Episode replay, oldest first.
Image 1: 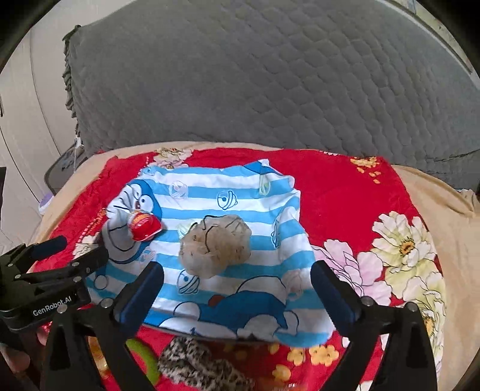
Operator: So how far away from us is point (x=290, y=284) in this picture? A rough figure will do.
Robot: 19 cm.
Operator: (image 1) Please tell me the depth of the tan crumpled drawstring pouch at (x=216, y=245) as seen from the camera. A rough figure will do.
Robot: 22 cm.
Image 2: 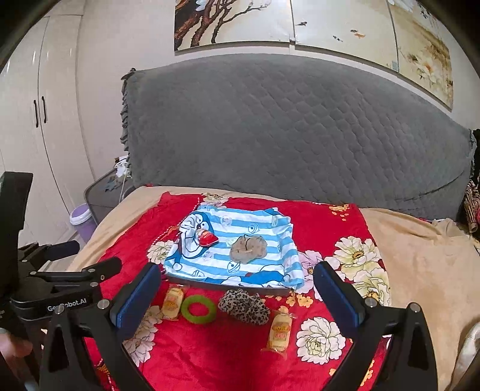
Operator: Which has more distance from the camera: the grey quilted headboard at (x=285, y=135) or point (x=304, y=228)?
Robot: The grey quilted headboard at (x=285, y=135).
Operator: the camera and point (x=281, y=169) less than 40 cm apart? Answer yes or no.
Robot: No.
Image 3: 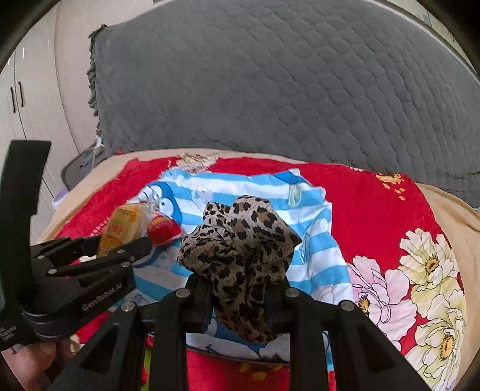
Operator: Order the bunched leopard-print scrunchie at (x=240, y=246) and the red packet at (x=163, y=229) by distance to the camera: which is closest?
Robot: The bunched leopard-print scrunchie.
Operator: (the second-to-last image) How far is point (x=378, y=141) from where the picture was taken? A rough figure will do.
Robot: 57 cm.
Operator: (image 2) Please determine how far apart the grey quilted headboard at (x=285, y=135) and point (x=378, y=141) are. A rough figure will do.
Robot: 41 cm.
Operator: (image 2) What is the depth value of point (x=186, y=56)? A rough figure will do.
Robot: 69 cm.
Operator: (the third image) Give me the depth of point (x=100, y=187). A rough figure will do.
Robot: 40 cm.
